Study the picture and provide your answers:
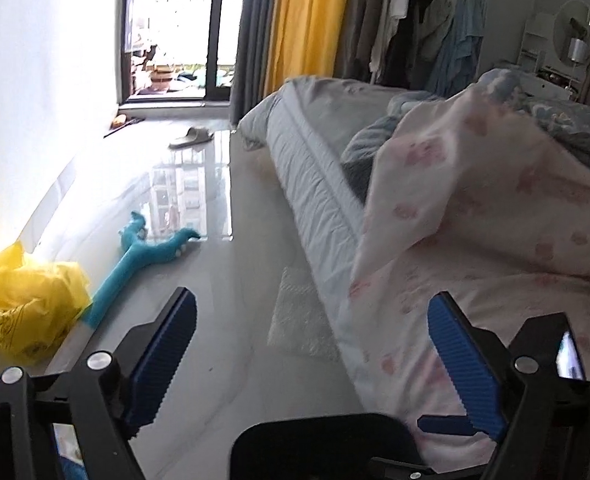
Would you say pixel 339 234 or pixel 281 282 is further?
pixel 281 282

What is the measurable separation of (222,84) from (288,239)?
1.42 meters

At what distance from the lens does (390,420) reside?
363 mm

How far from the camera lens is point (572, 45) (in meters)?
1.37

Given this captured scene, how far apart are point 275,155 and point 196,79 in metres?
1.93

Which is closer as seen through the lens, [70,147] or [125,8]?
[70,147]

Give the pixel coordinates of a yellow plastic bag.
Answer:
[25,306]

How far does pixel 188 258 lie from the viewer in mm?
970

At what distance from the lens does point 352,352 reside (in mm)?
509

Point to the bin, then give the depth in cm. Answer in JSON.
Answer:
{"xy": [291, 432], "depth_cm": 35.7}

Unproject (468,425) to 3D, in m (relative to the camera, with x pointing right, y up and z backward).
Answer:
(0.135, -0.153, -0.215)

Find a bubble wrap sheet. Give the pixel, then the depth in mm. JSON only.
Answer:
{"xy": [300, 334], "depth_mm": 799}

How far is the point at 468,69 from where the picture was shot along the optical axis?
5.732 ft

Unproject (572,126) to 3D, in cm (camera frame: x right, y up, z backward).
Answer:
(86.4, 32.8, -74.3)

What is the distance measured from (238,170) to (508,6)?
236.0 cm

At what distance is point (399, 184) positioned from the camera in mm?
380

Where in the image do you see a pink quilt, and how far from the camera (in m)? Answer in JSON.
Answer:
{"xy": [533, 251], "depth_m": 0.342}

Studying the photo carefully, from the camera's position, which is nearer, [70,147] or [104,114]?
[70,147]

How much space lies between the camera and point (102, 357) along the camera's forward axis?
80mm

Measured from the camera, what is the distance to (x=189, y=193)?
1244 millimetres

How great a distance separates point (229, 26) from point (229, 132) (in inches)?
28.98
